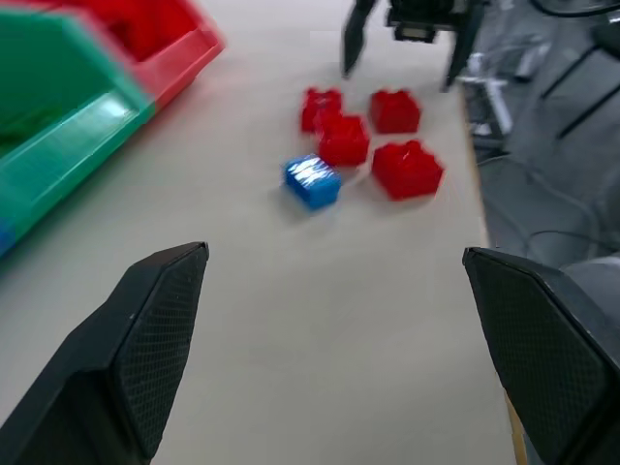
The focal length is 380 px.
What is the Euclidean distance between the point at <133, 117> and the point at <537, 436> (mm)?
238
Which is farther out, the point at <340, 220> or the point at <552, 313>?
point at <340, 220>
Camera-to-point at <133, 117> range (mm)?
225
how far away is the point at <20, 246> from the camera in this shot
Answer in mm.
197
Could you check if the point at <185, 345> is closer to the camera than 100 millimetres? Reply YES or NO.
YES
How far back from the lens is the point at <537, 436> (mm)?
70
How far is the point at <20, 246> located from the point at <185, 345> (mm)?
170
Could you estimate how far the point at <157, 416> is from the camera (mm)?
68
